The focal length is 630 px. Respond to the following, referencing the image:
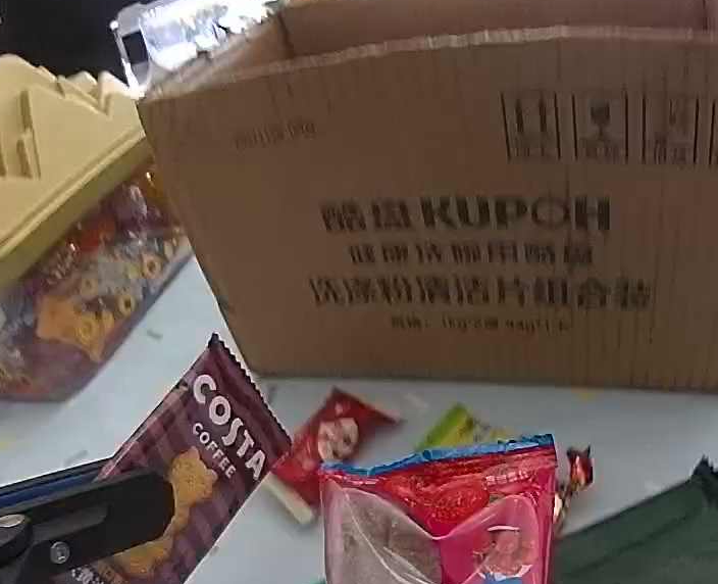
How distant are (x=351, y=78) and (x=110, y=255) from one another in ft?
0.78

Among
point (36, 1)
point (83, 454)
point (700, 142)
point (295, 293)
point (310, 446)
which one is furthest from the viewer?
point (36, 1)

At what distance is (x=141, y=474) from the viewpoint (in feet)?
0.48

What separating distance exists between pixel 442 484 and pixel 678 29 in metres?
0.27

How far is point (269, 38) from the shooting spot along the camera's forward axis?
325 mm

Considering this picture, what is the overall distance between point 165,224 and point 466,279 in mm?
260

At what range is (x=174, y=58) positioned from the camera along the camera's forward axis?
0.52 m

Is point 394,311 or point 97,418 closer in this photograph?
point 394,311

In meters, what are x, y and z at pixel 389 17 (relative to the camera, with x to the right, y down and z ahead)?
(0.012, -0.150, 0.318)

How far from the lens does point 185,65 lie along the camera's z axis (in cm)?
26.0

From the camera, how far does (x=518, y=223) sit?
0.21 meters

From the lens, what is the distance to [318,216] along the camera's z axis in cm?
23.6

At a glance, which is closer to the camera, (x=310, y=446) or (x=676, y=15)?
(x=310, y=446)

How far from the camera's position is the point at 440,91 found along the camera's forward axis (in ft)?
0.62

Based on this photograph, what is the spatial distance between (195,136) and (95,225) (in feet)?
0.55

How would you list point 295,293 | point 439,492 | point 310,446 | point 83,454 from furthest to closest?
point 83,454, point 295,293, point 310,446, point 439,492

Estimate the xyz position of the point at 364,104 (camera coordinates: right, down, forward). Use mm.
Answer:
(1, -62, 201)

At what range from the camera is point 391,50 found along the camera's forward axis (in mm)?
187

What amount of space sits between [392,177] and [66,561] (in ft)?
0.51

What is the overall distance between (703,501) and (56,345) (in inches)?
13.19

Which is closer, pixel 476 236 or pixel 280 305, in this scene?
pixel 476 236

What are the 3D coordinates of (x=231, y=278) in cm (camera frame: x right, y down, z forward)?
(-5.5, -0.7, 27.0)

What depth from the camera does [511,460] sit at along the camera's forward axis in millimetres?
123
